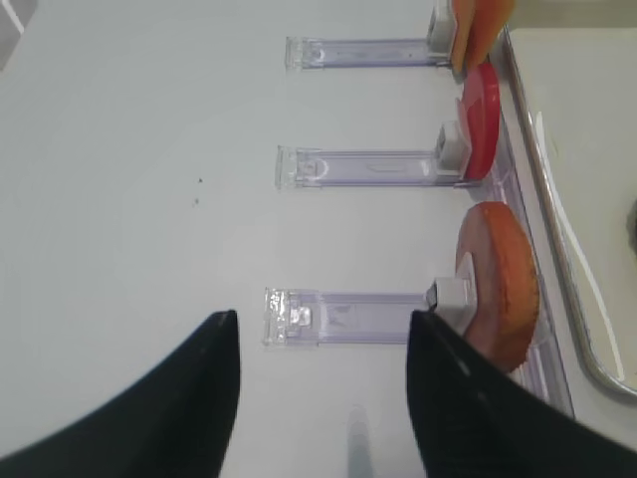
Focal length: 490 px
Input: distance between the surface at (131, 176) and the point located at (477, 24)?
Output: About 30.6 cm apart.
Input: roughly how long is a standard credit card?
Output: A standard credit card is about 8.6 cm long.
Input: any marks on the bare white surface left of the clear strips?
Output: a couple of small dark specks
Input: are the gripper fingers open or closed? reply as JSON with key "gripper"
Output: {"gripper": "open"}
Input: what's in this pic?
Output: Two dark gripper fingers over a white surface with clear plastic strips, each with a white block and a red or orange piece at its right end, next to a pale tray-like item.
